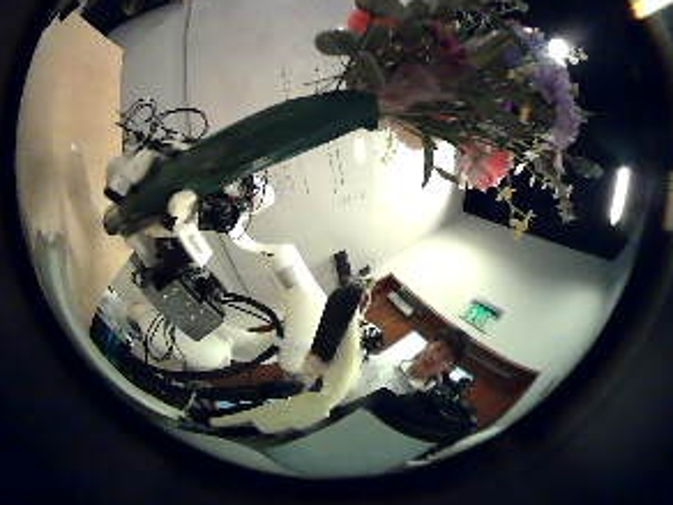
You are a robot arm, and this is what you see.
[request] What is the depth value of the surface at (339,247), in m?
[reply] ~1.468 m.
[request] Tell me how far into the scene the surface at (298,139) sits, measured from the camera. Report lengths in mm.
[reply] ~82 mm.
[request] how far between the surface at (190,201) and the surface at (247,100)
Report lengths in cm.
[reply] ~102.8 cm.
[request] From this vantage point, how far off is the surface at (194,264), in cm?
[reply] ~11.6 cm.
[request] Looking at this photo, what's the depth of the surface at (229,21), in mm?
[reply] ~262 mm.
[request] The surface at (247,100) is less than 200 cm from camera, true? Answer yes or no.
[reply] Yes.
